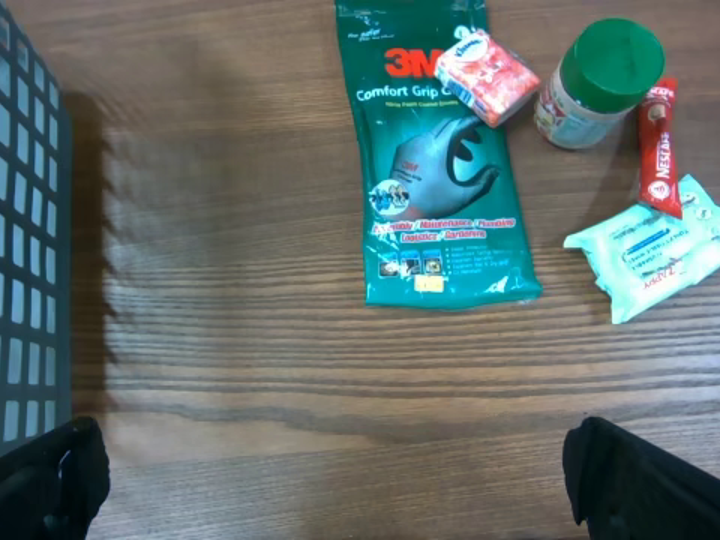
Should someone behind the camera, looking the same way, grab the jar with their right or left hand if they want to reach across their body? left
Looking at this photo's reflection in a mirror, which side of the picture is the jar on, left or right? left
